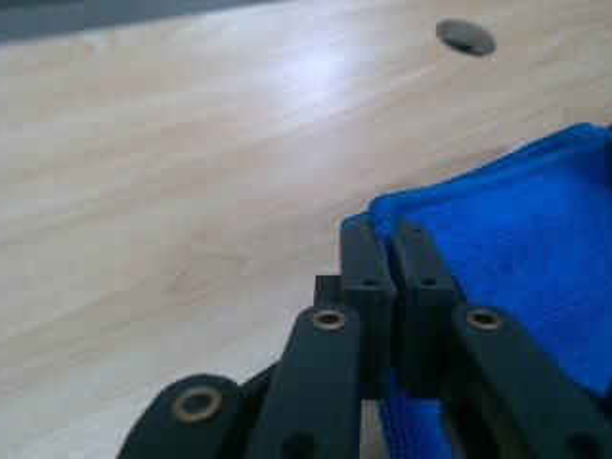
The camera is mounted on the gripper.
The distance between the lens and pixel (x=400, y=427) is 9.8 centimeters.
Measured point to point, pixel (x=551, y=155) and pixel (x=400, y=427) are 10.6 centimeters apart.
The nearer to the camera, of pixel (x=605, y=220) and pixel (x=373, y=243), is pixel (x=373, y=243).
